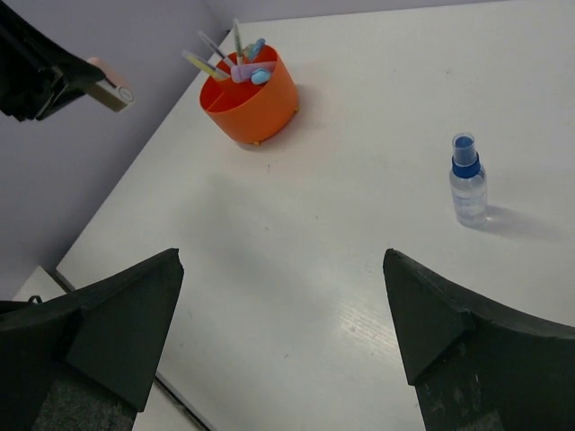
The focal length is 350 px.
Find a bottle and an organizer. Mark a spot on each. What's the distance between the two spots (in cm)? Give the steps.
Bottle: pixel (468, 181), depth ≈ 31.3 cm
Organizer: pixel (250, 111), depth ≈ 52.7 cm
Difference across the image ≈ 25.4 cm
Depth difference = 52.7 - 31.3 = 21.4 cm
Straight-line distance = sqrt(difference across the image^2 + depth difference^2) = sqrt(25.4^2 + 21.4^2) = 33.2 cm
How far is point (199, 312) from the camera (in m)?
0.487
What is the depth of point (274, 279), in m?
0.458
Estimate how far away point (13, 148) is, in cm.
63.8
